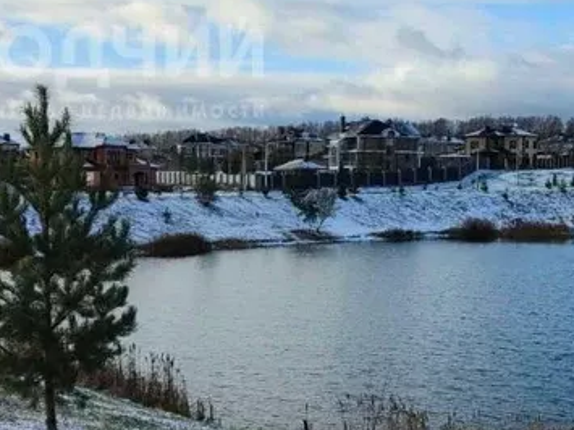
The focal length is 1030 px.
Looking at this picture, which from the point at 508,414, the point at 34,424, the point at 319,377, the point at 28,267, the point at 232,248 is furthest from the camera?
the point at 232,248

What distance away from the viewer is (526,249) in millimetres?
71479

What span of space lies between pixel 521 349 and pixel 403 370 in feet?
15.1

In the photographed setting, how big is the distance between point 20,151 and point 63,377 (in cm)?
300

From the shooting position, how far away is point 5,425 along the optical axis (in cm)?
1486

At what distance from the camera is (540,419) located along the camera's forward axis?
2082cm

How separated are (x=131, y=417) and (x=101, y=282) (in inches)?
219

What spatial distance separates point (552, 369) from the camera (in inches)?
1044

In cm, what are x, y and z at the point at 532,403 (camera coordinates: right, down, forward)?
(554, 425, 2278)

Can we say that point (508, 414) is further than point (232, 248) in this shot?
No

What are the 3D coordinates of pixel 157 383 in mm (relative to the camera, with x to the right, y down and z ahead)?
(-2857, 3749, 22711)

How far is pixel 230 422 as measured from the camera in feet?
69.4

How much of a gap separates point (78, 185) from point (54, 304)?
4.70ft

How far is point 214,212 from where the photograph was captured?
262ft

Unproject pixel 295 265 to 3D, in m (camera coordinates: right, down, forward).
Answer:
(0.48, 2.92, 58.30)

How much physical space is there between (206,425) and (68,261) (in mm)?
7304

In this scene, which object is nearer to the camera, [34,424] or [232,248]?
[34,424]

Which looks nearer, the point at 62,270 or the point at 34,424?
the point at 62,270

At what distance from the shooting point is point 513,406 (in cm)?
2258

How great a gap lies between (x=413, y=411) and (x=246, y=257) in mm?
42889

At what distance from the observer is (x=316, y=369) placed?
26.9 metres

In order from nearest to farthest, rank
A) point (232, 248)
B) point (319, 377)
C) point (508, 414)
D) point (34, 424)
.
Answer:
point (34, 424)
point (508, 414)
point (319, 377)
point (232, 248)

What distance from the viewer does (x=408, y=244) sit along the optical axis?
3009 inches
